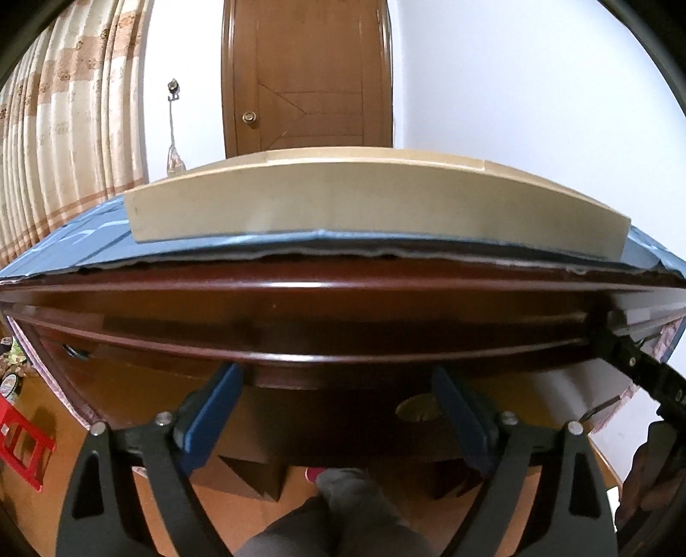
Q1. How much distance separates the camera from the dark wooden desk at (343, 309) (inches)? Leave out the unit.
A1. 3.0

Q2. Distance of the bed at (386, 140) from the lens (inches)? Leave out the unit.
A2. not found

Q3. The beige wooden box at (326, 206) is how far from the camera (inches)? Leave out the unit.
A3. 3.5

